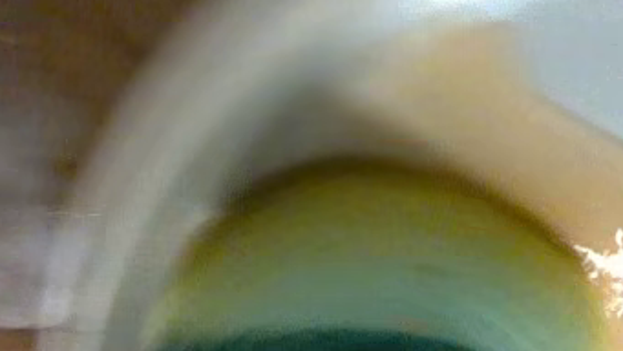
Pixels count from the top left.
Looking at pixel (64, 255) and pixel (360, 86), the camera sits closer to pixel (360, 86).
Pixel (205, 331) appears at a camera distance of 3.4 inches.
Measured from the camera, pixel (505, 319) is 3.0 inches away.
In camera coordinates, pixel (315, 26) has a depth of 2.8 inches.
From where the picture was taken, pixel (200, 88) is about 3.0 inches away.
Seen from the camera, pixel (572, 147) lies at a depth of 2.7 inches.
